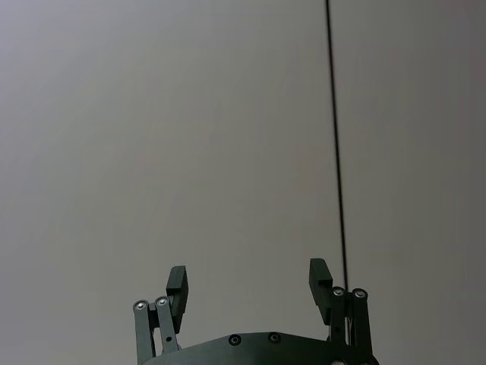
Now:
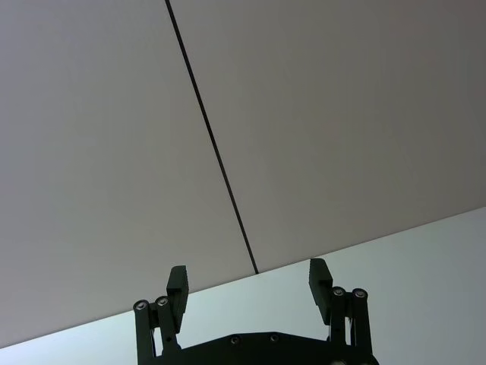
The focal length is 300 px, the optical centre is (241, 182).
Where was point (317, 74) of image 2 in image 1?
[479, 231]
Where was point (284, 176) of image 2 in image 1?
[413, 328]
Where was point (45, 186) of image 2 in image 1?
[164, 271]
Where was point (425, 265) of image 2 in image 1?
out of view
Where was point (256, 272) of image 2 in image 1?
out of view
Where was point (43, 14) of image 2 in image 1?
[219, 128]
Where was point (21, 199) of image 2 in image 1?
[138, 276]
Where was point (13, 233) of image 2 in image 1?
[118, 305]
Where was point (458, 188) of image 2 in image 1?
out of view
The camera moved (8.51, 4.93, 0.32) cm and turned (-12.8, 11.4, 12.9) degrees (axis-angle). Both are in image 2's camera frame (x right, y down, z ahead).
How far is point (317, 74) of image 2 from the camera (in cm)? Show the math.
In image 1: (479, 231)
Lens distortion: small
Without the rotation = (479, 231) rotated by (12.8, -11.4, -12.9) degrees = (393, 120)
Disparity in x = 393 - 317 = 76 px
Pixels from centre = 393 - 241 = 152 px
Depth = (focal length · move right - pixels from centre · move ahead) / disparity = (300 · 8.51 - 152 · 0.32) / 76 = (2553 - 48.64) / 76 = 2504.36 / 76 = 33.0 cm
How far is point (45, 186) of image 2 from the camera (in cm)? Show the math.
In image 1: (164, 271)
Lens distortion: small
Without the rotation = (164, 271) rotated by (12.8, -11.4, -12.9) degrees = (117, 227)
Disparity in x = 117 - 45 = 72 px
Pixels from centre = 117 - 241 = -124 px
Depth = (focal length · move right - pixels from centre · move ahead) / disparity = (300 · 8.51 - (-124) · 0.32) / 72 = (2553 - (-39.68)) / 72 = 2592.68 / 72 = 36.0 cm
